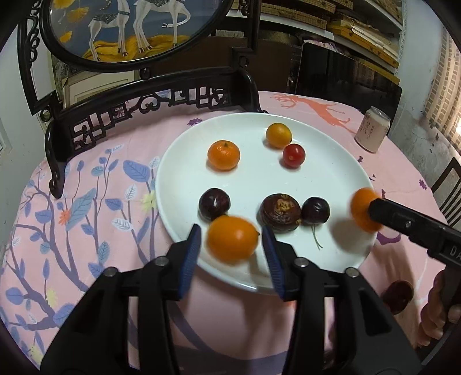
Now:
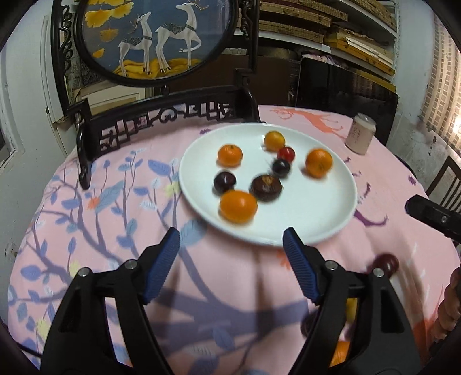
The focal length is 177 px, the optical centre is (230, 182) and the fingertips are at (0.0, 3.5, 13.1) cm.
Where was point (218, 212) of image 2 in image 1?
[205, 243]
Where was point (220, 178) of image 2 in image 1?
[208, 200]
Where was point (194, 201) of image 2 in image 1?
[172, 225]
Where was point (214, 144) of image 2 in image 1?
[204, 139]
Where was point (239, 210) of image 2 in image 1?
[233, 245]
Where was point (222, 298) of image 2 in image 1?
[215, 348]
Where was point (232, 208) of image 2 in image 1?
[223, 243]
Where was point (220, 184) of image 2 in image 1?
[208, 207]
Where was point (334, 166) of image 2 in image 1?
[350, 169]
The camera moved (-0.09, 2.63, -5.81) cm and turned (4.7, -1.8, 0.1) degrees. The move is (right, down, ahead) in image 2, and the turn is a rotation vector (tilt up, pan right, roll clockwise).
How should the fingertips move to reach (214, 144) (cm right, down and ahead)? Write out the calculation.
In image 1: (204, 139)
Lens distortion: small
Without the rotation = (204, 139) rotated by (-4.7, 1.8, -0.1) degrees = (210, 154)
Disparity in y = 154 - 144 = 10 px
Pixels from centre = 154 - 182 = -28 px
Depth = (focal length * move down - pixels from centre * move ahead) / disparity = (177 * 2.63 - (-28) * (-5.81)) / 10 = (465.51 - 162.68) / 10 = 302.83 / 10 = 30.3 cm
Right of the camera ≈ -2.7 cm
Down from the camera ≈ -6.7 cm
From the fingertips = (right, down, depth) - fingertips = (-2.7, -6.7, 30.3) - (0.0, 3.5, 13.1) = (-2.7, -10.2, 17.2) cm
Is that point where the fingertips would close? no
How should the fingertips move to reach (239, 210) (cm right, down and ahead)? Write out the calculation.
In image 1: (233, 245)
Lens distortion: small
Without the rotation = (233, 245) rotated by (-4.7, 1.8, -0.1) degrees = (239, 262)
Disparity in y = 262 - 210 = 52 px
Pixels from centre = 262 - 182 = 80 px
Depth = (focal length * move down - pixels from centre * move ahead) / disparity = (177 * 2.63 - 80 * (-5.81)) / 52 = (465.51 - (-464.8)) / 52 = 930.31 / 52 = 17.9 cm
Right of the camera = (x - centre x) * depth / focal length = (239 - 230) * 17.9 / 177 = 0.9 cm
Down from the camera = (y - centre y) * depth / focal length = (210 - 182) * 17.9 / 177 = 2.8 cm
From the fingertips = (right, down, depth) - fingertips = (0.9, 2.8, 17.9) - (0.0, 3.5, 13.1) = (0.9, -0.7, 4.8) cm
Is that point where the fingertips would close? no
